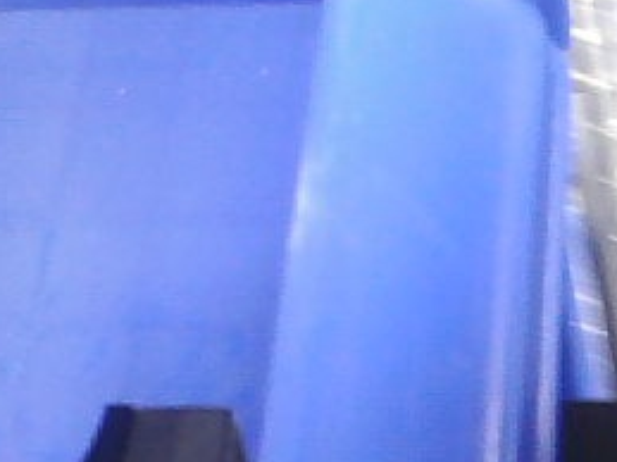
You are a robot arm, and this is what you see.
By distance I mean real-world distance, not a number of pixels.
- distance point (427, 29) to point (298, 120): 29.9cm
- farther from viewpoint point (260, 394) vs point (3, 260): point (260, 394)
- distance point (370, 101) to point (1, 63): 21.8cm
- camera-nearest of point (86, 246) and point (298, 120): point (86, 246)
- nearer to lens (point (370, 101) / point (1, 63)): point (370, 101)
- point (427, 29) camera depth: 10.5cm
